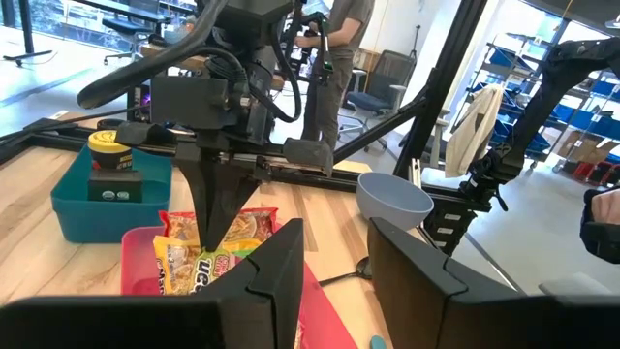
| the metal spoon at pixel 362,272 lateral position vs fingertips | right by 6 cm |
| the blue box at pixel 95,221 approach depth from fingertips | 24 cm |
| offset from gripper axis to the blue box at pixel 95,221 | left by 27 cm; down by 12 cm |
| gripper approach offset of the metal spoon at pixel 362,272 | 29 cm |
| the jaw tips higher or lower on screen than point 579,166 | lower |
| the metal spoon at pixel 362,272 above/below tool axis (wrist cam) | down by 24 cm |
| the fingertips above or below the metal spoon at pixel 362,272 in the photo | above |
